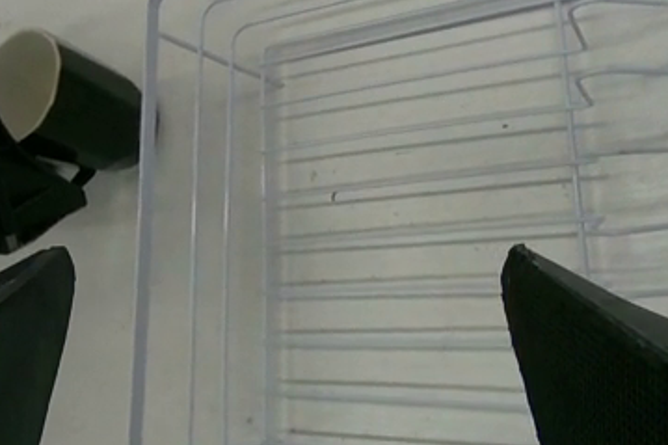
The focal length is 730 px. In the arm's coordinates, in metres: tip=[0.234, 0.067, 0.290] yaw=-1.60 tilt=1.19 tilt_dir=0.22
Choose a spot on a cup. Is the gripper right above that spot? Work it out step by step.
Cup: at (60, 99)
Spot straight below the gripper: (567, 297)
Offset right in the image ≈ -0.274 m
Offset up in the image ≈ 0.124 m
Image right, in the arm's axes = (cos(yaw), sin(yaw)) = (cos(-1.60), sin(-1.60)) = (-0.029, -1.000)
Image up, in the arm's axes = (-sin(yaw), cos(yaw)) = (1.000, -0.029)
Move = offset right × image right + offset up × image up = -0.274 × (-0.029, -1.000) + 0.124 × (1.000, -0.029) = (0.132, 0.270) m
New position = tip + move = (0.234, 0.067) + (0.132, 0.270) = (0.366, 0.337) m
Distance to move = √(0.132² + 0.270²) = 0.301 m
Lined up (within 0.02 m)? 0.301 ≥ 0.02, so no
